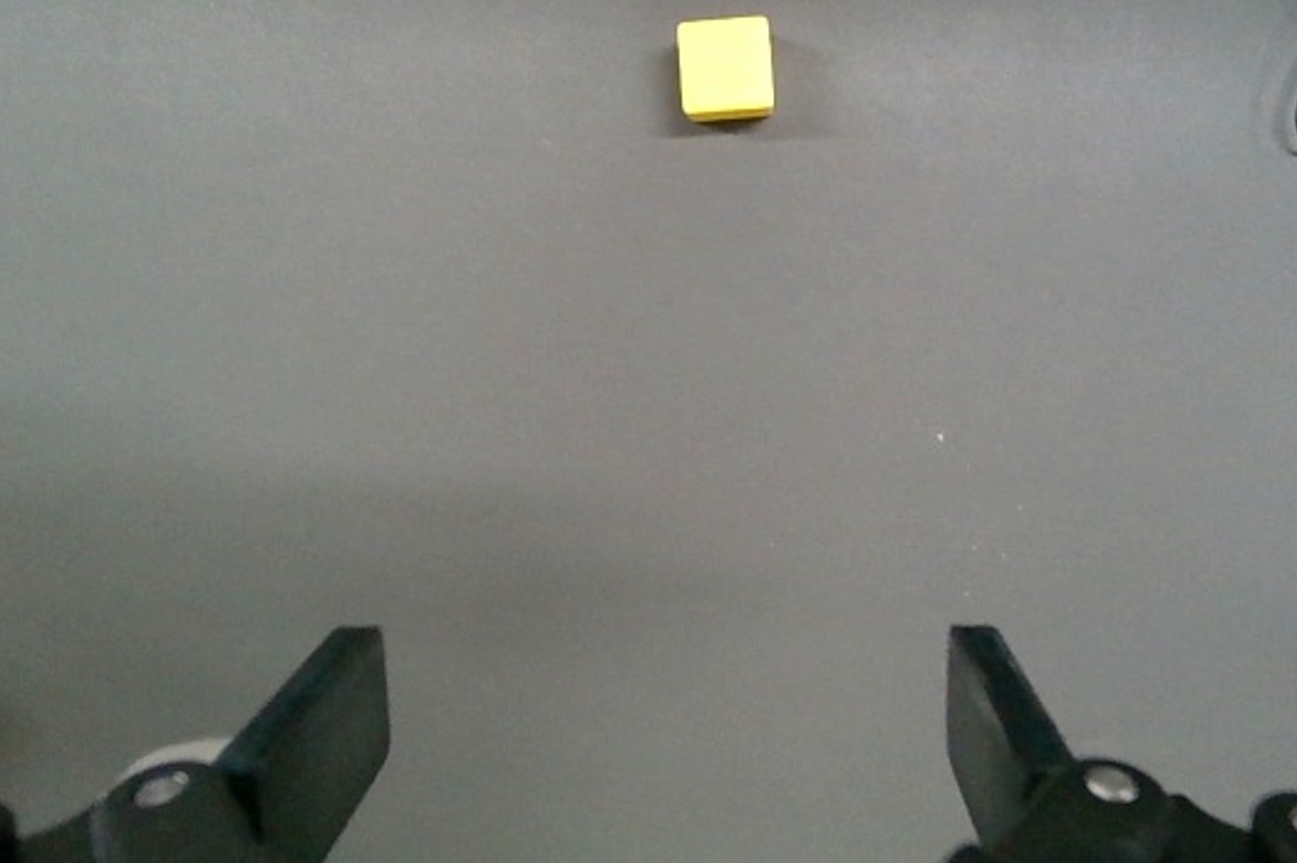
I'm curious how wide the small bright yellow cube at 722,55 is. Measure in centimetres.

Around 5.0 cm, I'd say.

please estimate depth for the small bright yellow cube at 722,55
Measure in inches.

Its depth is about 20.5 in.

